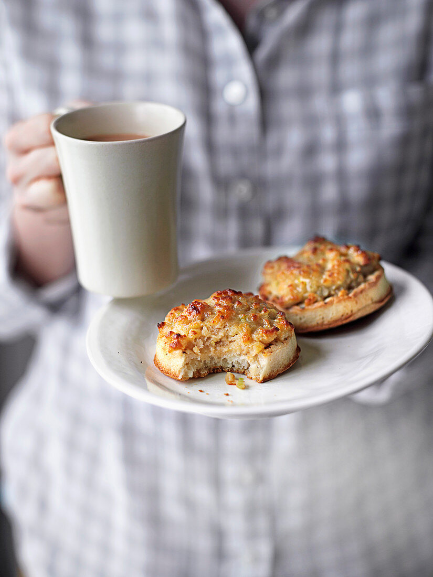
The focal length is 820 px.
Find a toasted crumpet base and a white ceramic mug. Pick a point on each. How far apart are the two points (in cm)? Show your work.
Toasted crumpet base: at (254, 371), depth: about 49.0 cm
White ceramic mug: at (122, 194), depth: about 49.5 cm
Gap in the image plane: about 13.4 cm
Depth gap = 49.5 - 49.0 = 0.5 cm
Total distance = sqrt(gap in the image plane^2 + depth gap^2) = sqrt(13.4^2 + 0.5^2) = 13.4 cm
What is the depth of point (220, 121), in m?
0.735
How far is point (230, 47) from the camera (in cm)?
71.0
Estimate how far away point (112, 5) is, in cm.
73.9
